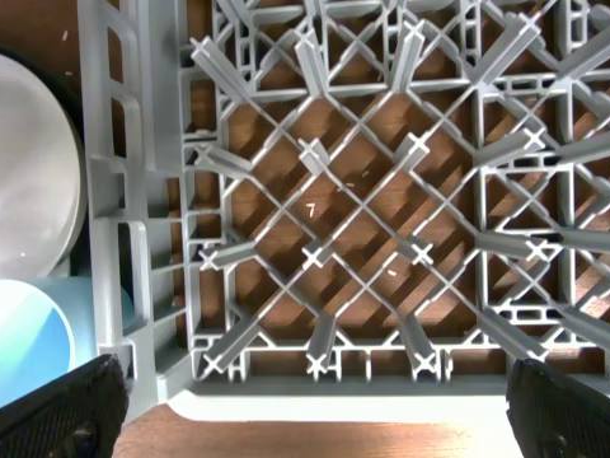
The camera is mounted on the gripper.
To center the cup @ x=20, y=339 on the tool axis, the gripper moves 19.6 cm left and 10.7 cm down.
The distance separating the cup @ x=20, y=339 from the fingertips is 26.5 cm.
